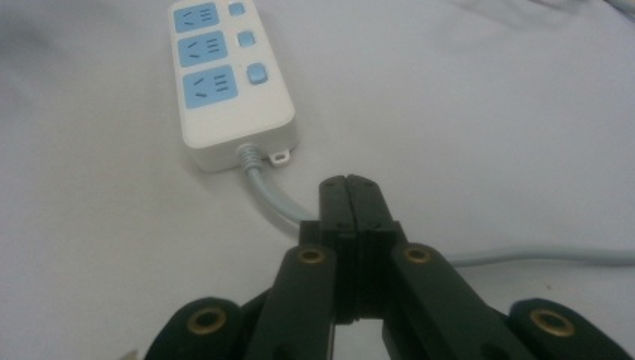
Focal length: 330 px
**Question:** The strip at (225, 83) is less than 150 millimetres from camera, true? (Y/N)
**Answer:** N

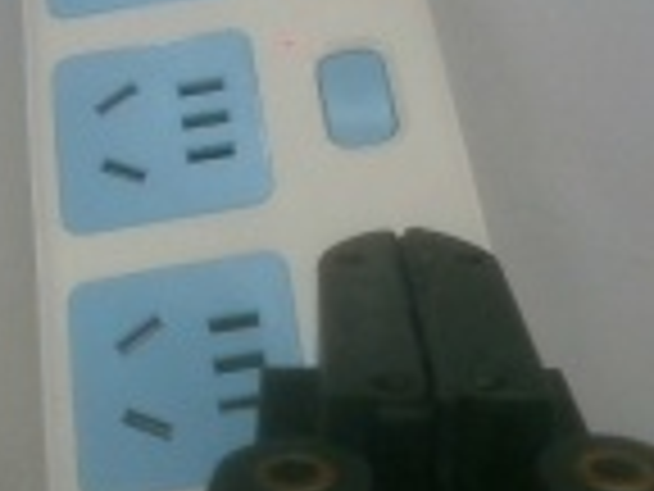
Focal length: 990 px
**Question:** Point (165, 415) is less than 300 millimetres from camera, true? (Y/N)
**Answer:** Y

